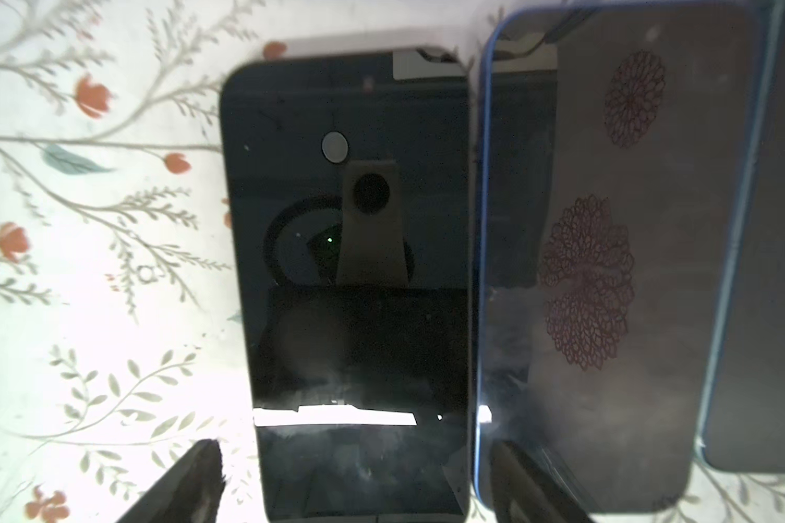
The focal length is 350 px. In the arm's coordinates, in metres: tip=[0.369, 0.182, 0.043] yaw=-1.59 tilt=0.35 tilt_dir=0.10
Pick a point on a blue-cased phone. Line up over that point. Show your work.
Blue-cased phone: at (606, 260)
Where the gripper would land: (360, 423)
Offset right in the image ~ 0.075 m
Offset up in the image ~ 0.050 m
Image right, in the arm's axes = (cos(yaw), sin(yaw)) = (cos(-1.59), sin(-1.59)) = (-0.019, -1.000)
Image up, in the arm's axes = (-sin(yaw), cos(yaw)) = (1.000, -0.019)
Move = offset right * image right + offset up * image up = 0.075 * (-0.019, -1.000) + 0.050 * (1.000, -0.019) = (0.049, -0.076) m
Goal = tip + move = (0.369, 0.182) + (0.049, -0.076) = (0.418, 0.106) m
Distance to move = sqrt(0.049**2 + (-0.076)**2) = 0.090 m
Lined up already (within 0.02 m)? 0.090 >= 0.02, so no
